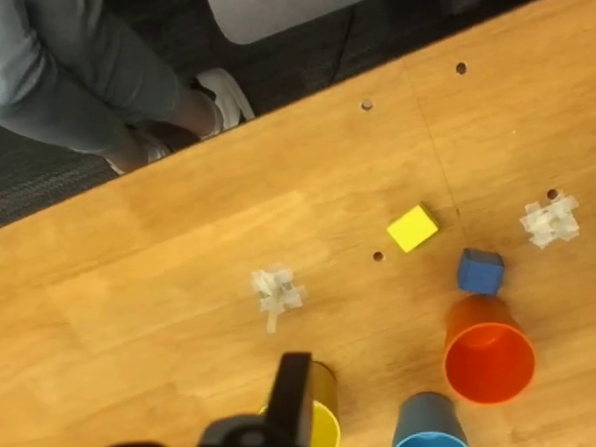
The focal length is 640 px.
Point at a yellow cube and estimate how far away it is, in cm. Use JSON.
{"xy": [416, 226], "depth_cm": 54.1}
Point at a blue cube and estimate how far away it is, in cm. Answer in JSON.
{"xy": [483, 263], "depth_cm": 54.9}
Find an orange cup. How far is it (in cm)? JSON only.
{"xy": [490, 353], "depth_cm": 60.5}
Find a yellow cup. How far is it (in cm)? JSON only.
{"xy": [326, 423], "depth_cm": 63.1}
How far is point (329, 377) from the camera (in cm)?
62.8
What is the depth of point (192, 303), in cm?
61.4
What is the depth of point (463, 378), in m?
0.557
